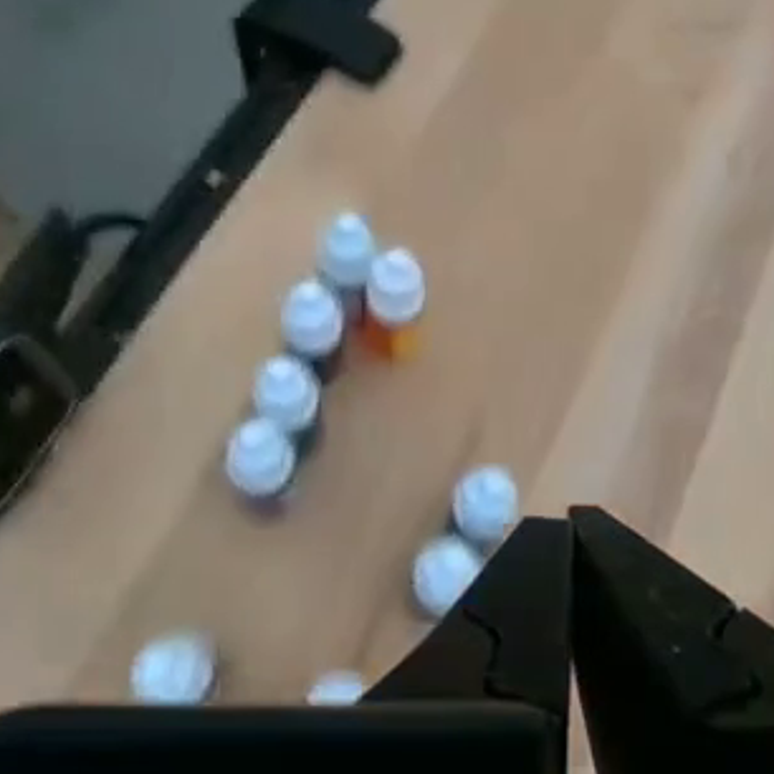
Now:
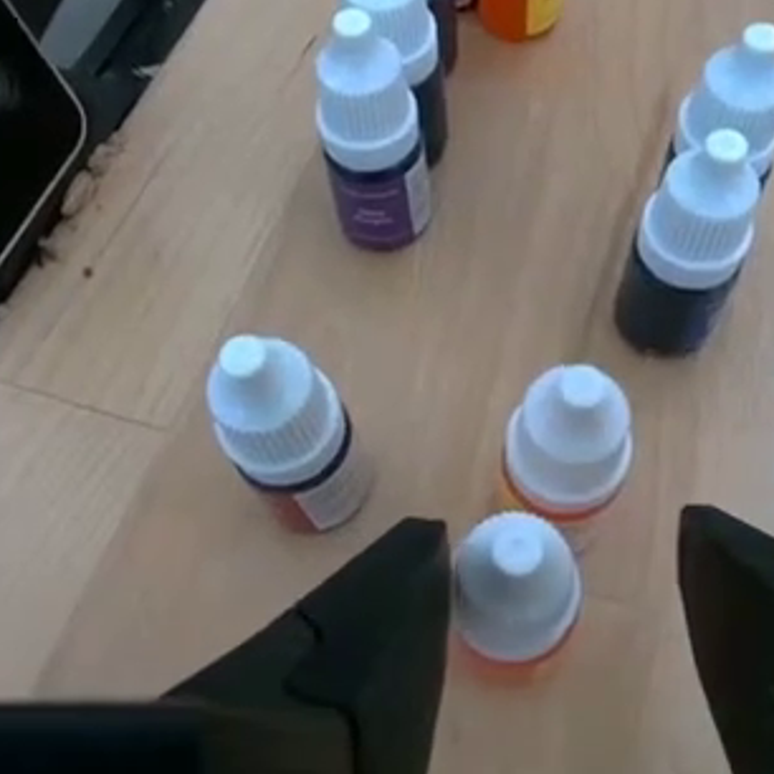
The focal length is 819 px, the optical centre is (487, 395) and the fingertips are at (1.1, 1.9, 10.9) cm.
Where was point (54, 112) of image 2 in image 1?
[53, 400]
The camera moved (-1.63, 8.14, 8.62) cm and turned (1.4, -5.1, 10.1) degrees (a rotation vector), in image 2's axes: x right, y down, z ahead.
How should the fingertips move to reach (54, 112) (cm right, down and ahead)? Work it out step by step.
Match in image 1: (53, 400)
Lens distortion: small
With the camera's turn undone = (53, 400) rotated by (-1.4, 5.1, -10.1) degrees = (150, 486)
Parallax in y = 486 − 112 = 374 px
Pixels from centre = 486 − 395 = 91 px
Depth = (focal length × move down − pixels from centre × move ahead) / parallax = (819 × 8.14 − 91 × 8.62) / 374 = (6666.66 − 784.42) / 374 = 5882.24 / 374 = 15.7 cm
Right of the camera = (x − centre x) × depth / focal length = (54 − 487) × 15.7 / 819 = -8.3 cm
Down from the camera = (y − centre y) × depth / focal length = (112 − 395) × 15.7 / 819 = -5.4 cm
Offset = (right, down, depth) − fingertips = (-8.3, -5.4, 15.7) − (1.1, 1.9, 10.9) = (-9.4, -7.3, 4.8) cm
Between the fingers? no
